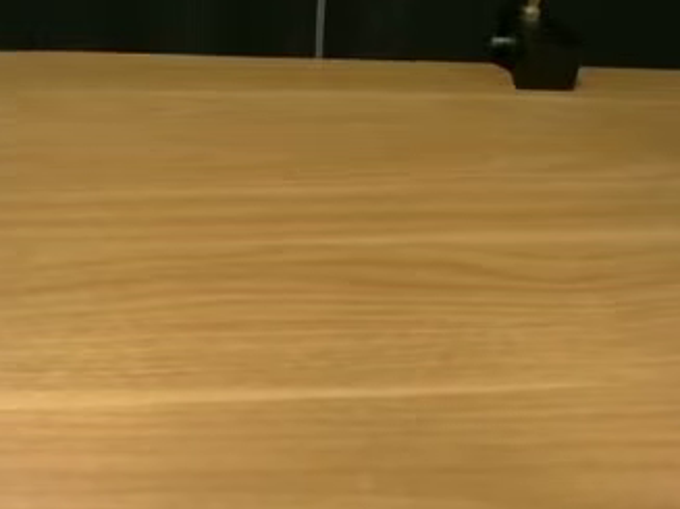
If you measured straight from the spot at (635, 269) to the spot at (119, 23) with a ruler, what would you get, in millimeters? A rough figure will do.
They're about 428mm apart.
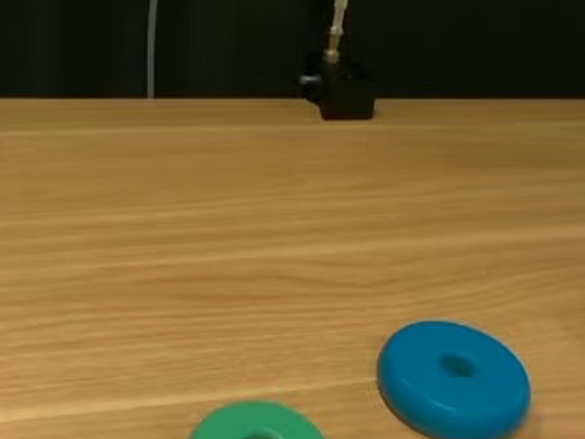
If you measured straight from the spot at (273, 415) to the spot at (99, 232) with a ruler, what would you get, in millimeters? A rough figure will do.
They're about 182mm apart.
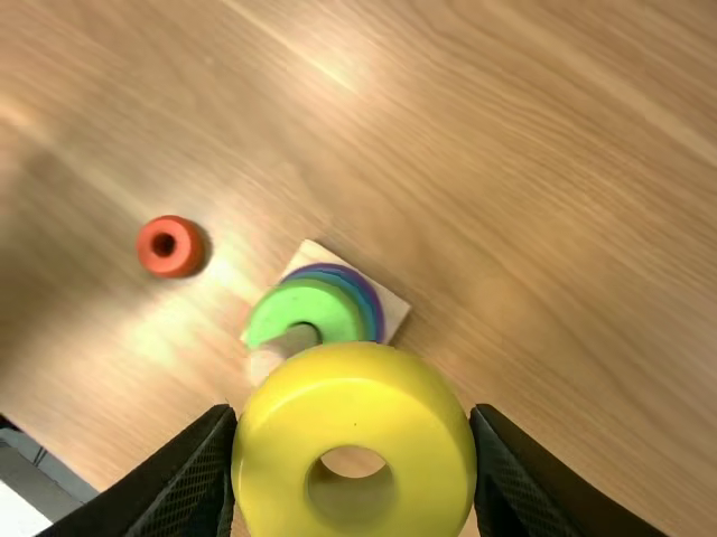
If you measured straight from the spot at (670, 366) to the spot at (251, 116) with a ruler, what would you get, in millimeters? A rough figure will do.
They're about 349mm apart.
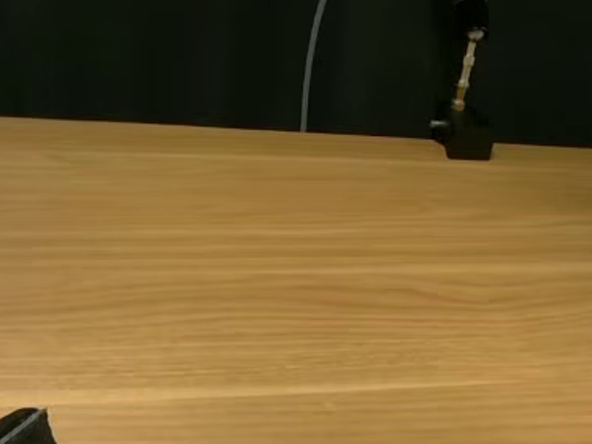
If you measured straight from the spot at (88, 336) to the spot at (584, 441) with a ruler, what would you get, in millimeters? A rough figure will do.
They're about 265mm apart.
